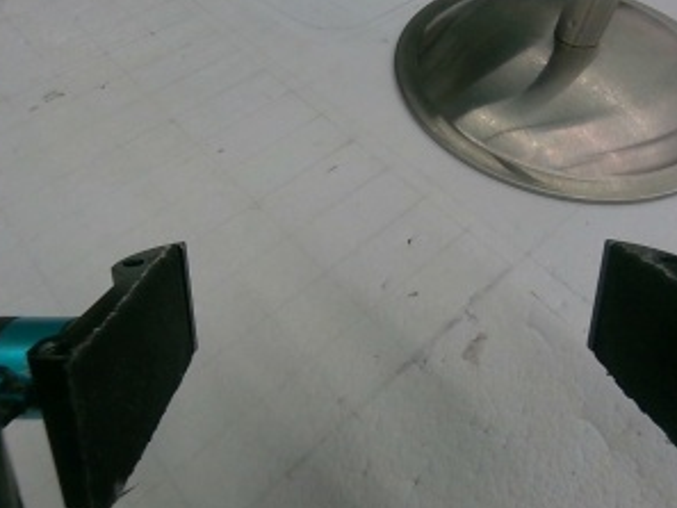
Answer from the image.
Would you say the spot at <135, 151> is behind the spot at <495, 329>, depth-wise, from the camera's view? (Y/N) Y
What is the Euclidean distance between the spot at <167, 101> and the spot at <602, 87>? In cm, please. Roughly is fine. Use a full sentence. The direct distance between the spot at <167, 101> and the spot at <602, 87> works out to 18 cm.
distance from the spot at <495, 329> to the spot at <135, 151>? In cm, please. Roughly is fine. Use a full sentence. The distance from the spot at <495, 329> to the spot at <135, 151> is 15 cm.
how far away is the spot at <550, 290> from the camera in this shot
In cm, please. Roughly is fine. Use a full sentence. Looking through the camera, the spot at <550, 290> is about 16 cm away.
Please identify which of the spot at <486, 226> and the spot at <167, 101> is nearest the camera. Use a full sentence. For the spot at <486, 226> versus the spot at <167, 101>, closer to the camera is the spot at <486, 226>.
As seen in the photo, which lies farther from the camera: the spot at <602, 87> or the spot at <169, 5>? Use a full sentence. As for the spot at <602, 87> and the spot at <169, 5>, the farther away is the spot at <169, 5>.
